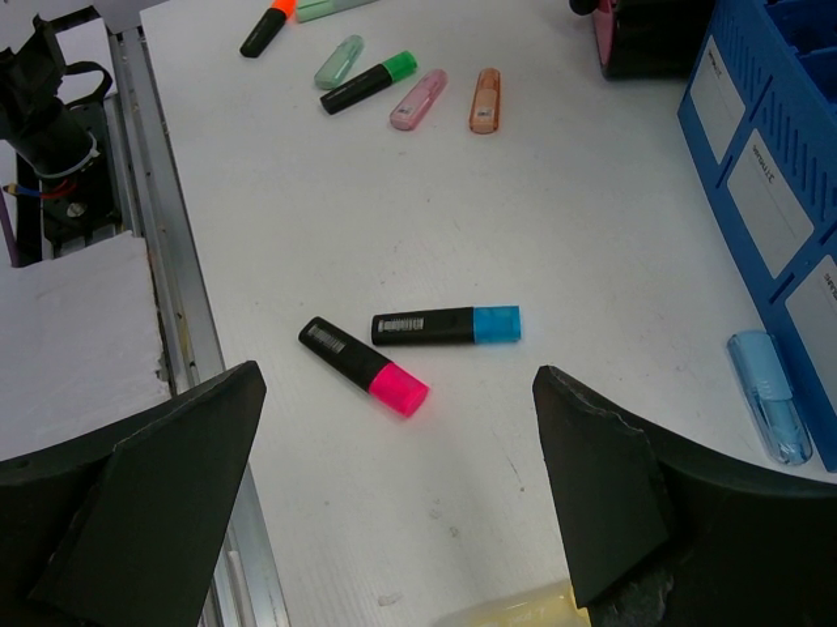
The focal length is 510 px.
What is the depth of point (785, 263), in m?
0.31
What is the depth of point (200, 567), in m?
0.11
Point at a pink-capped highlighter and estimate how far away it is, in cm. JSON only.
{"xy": [416, 103], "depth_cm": 48.7}
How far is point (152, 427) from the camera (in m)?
0.09
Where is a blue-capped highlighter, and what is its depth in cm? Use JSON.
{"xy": [768, 392], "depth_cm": 30.7}
